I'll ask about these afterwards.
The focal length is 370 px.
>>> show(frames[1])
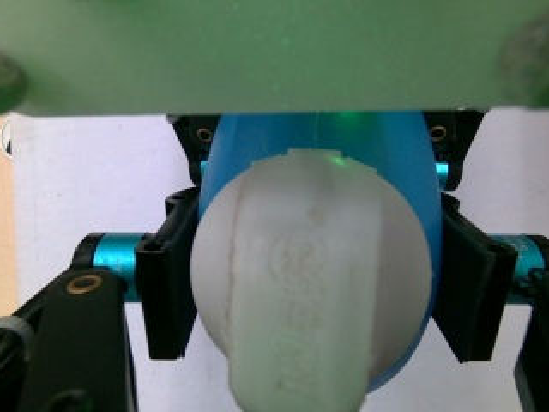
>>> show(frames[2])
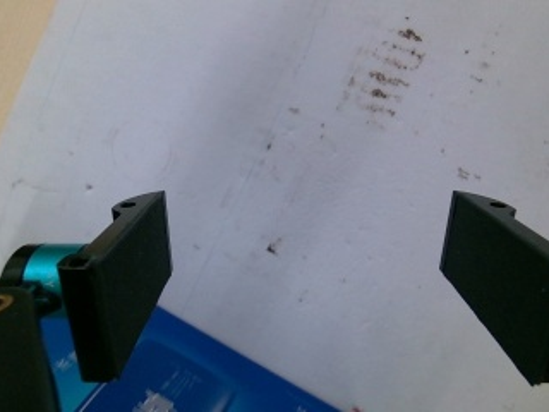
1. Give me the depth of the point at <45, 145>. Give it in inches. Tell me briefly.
Roughly 11.9 inches.
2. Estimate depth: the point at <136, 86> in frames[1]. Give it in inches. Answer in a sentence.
That's 1.9 inches.
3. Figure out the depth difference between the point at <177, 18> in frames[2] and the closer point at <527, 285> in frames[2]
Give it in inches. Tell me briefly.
Around 8.2 inches deeper.
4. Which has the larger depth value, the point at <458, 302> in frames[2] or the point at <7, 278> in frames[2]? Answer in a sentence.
The point at <458, 302> in frames[2], it's more distant.
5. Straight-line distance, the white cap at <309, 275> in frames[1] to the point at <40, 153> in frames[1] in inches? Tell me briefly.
~15.9 inches
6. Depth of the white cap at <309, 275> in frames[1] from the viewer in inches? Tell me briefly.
Close to 2.2 inches.
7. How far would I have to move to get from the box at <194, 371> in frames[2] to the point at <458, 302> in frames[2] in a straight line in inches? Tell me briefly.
Roughly 7.5 inches.
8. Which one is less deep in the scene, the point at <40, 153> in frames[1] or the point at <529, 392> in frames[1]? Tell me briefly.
Going with the point at <529, 392> in frames[1].
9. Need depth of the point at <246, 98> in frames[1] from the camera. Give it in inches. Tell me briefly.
Estimated at 1.9 inches.
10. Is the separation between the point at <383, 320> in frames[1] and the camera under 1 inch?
no
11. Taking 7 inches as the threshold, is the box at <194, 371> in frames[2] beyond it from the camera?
yes
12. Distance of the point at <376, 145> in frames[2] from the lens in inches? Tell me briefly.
About 10.4 inches.
